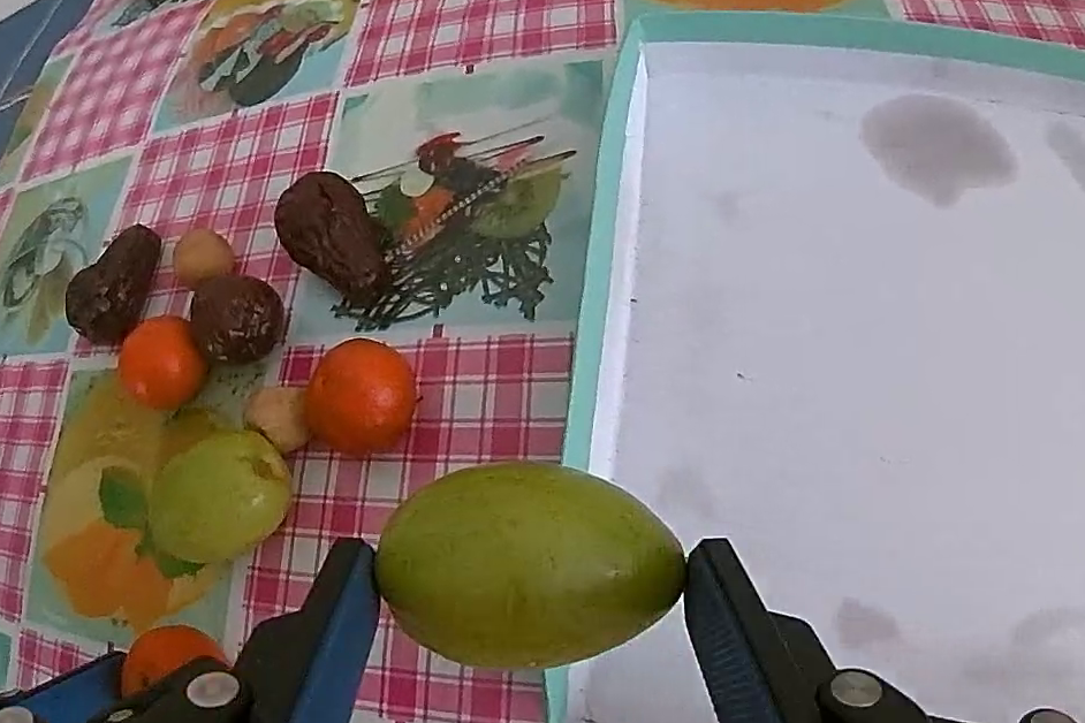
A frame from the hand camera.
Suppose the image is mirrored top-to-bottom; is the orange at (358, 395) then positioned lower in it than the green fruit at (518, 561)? yes
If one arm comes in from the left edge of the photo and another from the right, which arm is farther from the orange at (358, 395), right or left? right
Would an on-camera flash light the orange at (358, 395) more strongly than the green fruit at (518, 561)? no
